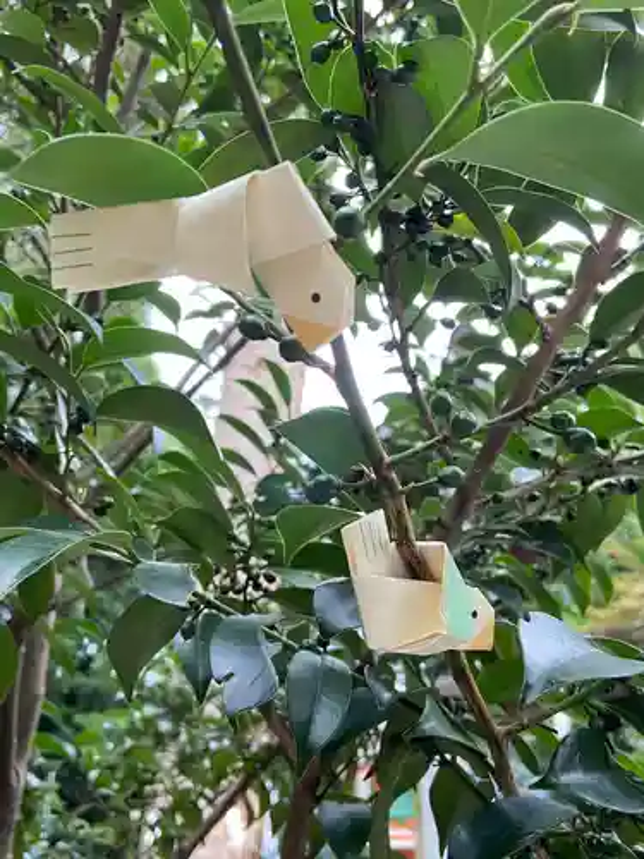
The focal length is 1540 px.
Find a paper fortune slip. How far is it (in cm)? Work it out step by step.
Position in the image: (218, 248)
Edges: (50, 231), (342, 261)
Size in pixels = sqrt((342 - 50)**2 + (261 - 231)**2) = 294 px
True size ~ 10.8 cm
Depth = focal length * true size / size in pixels = 1540 * 10.8 / 294 = 56.6 cm
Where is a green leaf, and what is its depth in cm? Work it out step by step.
Position in the image: (109, 170)
Edges: (18, 165), (201, 179)
Size in pixels = sqrt((201 - 18)**2 + (179 - 165)**2) = 184 px
True size ~ 6.8 cm
Depth = focal length * true size / size in pixels = 1540 * 6.8 / 184 = 56.9 cm
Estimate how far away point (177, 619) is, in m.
0.81
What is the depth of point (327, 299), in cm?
56.5
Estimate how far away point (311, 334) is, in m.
0.57
